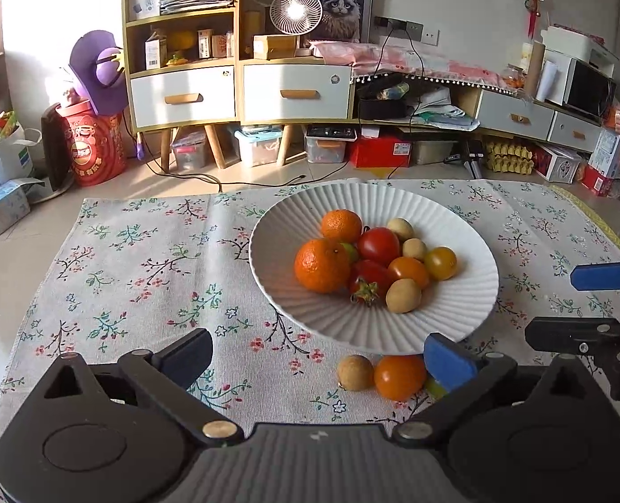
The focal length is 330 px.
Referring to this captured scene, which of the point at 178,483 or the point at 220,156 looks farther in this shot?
the point at 220,156

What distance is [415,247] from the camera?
27.7 centimetres

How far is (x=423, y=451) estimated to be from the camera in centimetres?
5.1

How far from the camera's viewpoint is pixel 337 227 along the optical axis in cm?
28.3

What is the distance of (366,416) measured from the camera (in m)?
0.197

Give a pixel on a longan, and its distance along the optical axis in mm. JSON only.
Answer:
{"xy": [354, 372], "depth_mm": 200}

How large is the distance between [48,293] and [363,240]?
314mm

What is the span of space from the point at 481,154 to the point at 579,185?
0.825 m

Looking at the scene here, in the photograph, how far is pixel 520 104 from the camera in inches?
43.34

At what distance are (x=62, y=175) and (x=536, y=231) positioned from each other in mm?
1483

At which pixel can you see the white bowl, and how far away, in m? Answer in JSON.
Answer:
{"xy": [461, 309], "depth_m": 0.227}

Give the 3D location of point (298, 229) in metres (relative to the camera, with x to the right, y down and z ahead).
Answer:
(-0.010, -0.021, 0.304)

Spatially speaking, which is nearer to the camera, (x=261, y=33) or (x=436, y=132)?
(x=261, y=33)

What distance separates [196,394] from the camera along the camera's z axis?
202mm

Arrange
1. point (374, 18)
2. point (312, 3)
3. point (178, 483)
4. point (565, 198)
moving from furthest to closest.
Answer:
1. point (374, 18)
2. point (312, 3)
3. point (565, 198)
4. point (178, 483)

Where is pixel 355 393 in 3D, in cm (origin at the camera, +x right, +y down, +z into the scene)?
(3.1, 9.7, 21.0)

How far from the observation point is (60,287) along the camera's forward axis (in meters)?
0.261

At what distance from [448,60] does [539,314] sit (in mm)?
1184

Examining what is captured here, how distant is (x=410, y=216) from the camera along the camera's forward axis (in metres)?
0.327
